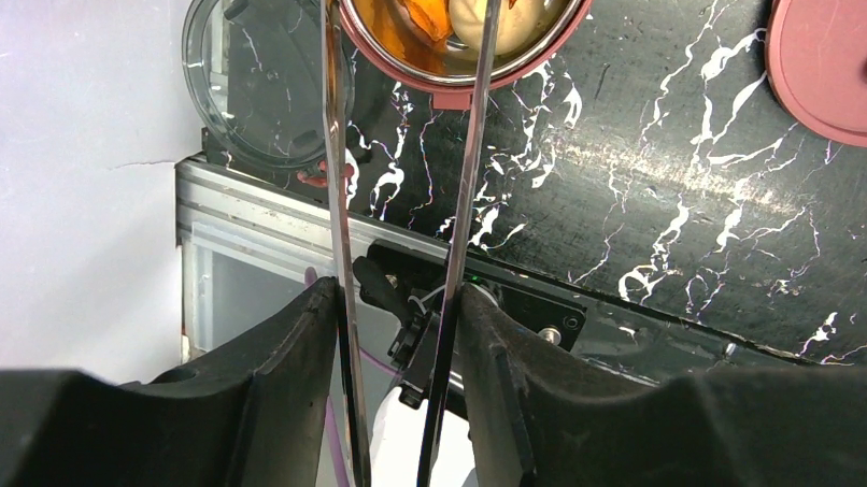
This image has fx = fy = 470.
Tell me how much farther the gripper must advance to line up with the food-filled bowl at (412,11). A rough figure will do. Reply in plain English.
In the pointing direction, the distance still to close between the jaws and the food-filled bowl at (412,11) is 9in.
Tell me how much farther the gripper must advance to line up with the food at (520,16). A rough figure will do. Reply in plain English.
In the pointing direction, the distance still to close between the jaws and the food at (520,16) is 8in.
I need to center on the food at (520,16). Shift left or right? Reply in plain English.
To center on the food at (520,16), the arm must translate right.
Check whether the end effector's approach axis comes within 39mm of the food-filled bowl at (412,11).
yep
